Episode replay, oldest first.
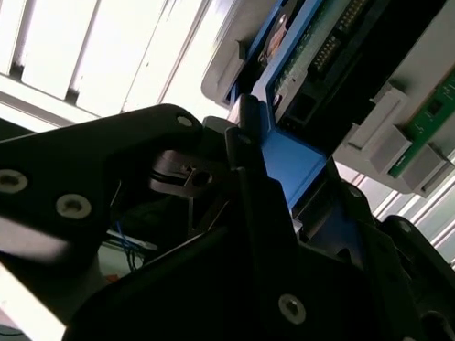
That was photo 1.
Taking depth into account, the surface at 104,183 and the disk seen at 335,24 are 8.0cm apart.
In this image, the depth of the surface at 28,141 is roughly 7.9cm.
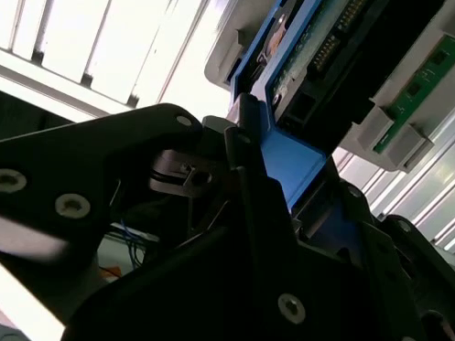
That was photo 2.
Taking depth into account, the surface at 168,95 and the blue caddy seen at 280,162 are 19.9cm apart.
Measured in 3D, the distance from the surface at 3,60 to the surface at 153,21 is 12.7cm.
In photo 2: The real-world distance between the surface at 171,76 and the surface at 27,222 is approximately 25.3cm.
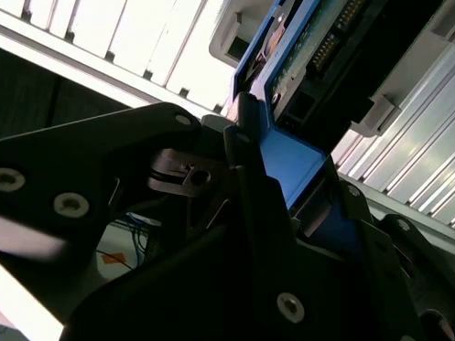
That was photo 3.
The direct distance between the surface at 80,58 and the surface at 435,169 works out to 42.3cm.
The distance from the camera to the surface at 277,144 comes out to 13.5cm.
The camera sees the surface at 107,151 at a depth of 8.9cm.
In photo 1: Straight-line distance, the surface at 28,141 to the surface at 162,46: 19.3cm.
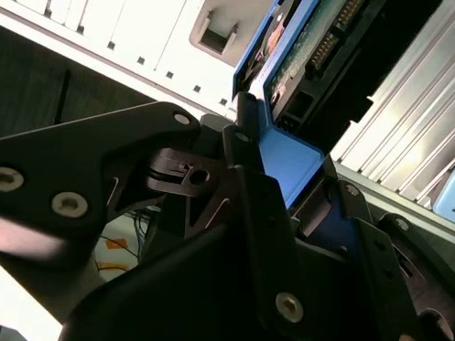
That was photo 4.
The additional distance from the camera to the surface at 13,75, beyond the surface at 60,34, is 89.4cm.
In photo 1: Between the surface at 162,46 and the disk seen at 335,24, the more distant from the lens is the surface at 162,46.
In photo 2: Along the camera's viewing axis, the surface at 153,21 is 27.8cm out.
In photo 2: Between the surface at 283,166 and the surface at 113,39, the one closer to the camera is the surface at 283,166.
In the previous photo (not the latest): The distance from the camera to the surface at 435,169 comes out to 43.1cm.
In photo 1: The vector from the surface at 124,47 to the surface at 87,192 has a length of 21.0cm.
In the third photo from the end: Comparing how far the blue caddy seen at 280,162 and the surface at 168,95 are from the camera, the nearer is the blue caddy seen at 280,162.
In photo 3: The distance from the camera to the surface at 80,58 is 36.5cm.
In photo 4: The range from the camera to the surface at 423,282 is 10.5cm.
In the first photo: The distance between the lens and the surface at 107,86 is 27.2cm.
